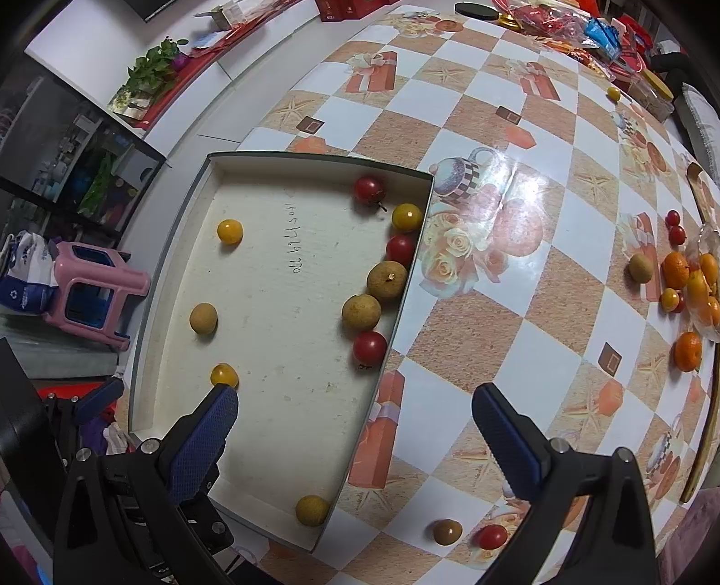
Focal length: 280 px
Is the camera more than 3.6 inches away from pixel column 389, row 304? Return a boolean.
true

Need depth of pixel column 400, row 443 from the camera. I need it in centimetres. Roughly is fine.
17 centimetres

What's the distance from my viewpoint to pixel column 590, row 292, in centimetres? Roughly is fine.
17 centimetres

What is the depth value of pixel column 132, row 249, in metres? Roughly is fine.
1.04 metres

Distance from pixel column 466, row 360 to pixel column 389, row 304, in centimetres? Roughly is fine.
7 centimetres

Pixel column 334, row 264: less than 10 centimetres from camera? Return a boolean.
false

